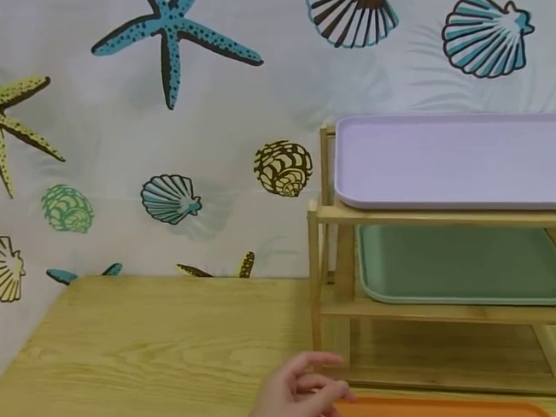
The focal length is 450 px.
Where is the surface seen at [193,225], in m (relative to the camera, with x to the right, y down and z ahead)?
(-0.132, 0.029, 0.719)

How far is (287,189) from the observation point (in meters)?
0.668

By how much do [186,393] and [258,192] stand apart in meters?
0.317

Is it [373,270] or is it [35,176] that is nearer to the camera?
[373,270]

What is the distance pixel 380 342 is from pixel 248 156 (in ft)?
1.104

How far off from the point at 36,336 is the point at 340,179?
1.844ft

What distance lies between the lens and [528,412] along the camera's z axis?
1.633 ft

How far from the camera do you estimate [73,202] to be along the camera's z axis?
727 mm

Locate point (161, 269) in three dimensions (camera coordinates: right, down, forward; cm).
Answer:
(-20.1, 11.6, 78.7)

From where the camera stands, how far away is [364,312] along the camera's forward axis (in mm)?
485

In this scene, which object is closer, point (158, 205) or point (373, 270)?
point (373, 270)

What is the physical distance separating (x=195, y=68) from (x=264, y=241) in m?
0.316

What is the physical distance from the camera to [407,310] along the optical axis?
0.481 m

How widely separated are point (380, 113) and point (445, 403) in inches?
15.53

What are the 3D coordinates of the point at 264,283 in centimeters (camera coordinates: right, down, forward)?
(-2.3, 14.2, 76.4)

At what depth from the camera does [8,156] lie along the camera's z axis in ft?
2.059

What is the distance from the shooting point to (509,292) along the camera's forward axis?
48.6 centimetres

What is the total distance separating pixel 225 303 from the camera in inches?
28.48

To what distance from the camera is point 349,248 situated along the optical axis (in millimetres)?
583

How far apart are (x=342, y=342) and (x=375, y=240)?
0.538ft
